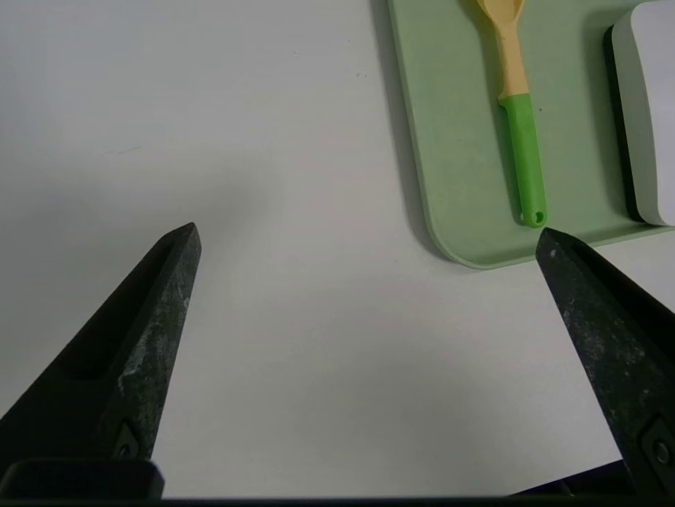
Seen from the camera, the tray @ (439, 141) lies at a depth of 10.1 inches.
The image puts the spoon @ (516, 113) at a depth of 10.0 inches.
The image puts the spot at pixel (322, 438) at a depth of 9.8 inches.
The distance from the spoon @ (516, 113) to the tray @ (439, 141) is 1.8 inches.
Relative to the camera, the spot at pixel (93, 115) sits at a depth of 8.8 inches.
